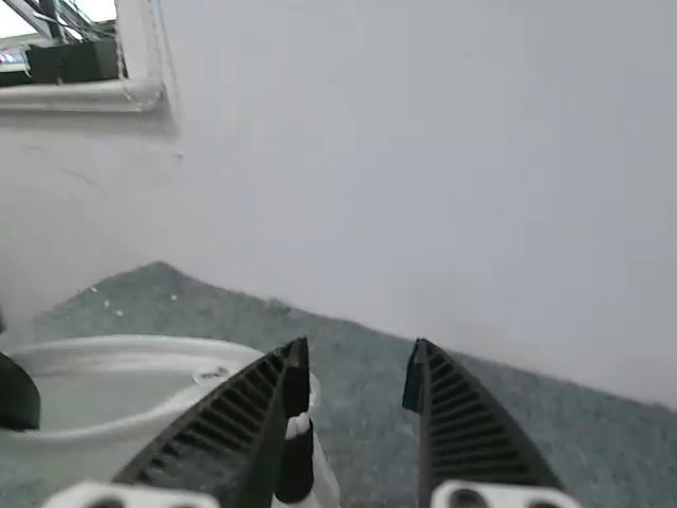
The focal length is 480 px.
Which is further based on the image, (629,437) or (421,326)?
(421,326)

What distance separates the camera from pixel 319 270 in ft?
2.00

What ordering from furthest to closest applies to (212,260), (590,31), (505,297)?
(212,260) → (505,297) → (590,31)

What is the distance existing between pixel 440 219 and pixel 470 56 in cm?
15.3

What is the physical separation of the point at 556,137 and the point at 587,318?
170 millimetres

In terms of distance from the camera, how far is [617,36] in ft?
1.13

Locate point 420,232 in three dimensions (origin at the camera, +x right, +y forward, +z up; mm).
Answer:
(77, 502, 24)

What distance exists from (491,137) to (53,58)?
75.1cm

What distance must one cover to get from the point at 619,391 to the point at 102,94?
73.8 centimetres

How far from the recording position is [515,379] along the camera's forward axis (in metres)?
0.49

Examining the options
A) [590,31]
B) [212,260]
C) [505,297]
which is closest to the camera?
[590,31]

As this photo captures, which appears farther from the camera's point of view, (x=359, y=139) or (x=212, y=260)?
(x=212, y=260)

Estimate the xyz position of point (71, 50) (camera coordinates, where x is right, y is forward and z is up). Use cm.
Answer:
(-44.0, 75.9, 32.5)

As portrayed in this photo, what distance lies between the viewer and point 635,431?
16.52 inches

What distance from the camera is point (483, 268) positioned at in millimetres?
479

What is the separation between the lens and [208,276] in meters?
0.75

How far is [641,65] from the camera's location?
1.116 feet

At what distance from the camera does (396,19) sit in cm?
42.9

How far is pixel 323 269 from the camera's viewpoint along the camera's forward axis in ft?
1.99

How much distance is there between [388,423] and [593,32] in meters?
0.36

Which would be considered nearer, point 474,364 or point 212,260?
point 474,364

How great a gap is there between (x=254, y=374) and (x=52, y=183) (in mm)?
952

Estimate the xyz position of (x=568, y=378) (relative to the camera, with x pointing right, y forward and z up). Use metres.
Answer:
(0.221, 0.481, -0.124)
